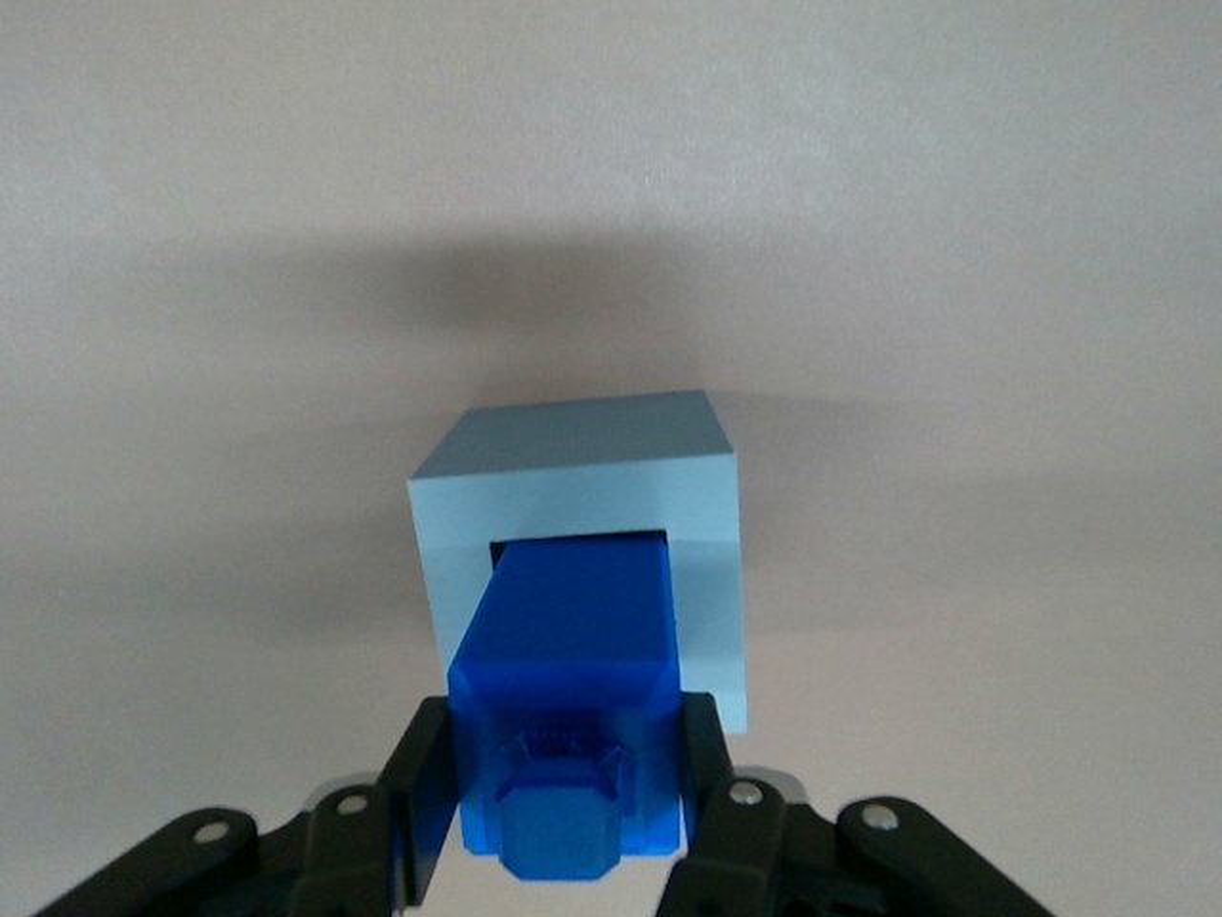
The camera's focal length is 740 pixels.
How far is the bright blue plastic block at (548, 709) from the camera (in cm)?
14.5
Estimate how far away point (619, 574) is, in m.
0.19
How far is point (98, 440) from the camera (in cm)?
27.7
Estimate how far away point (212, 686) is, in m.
0.31
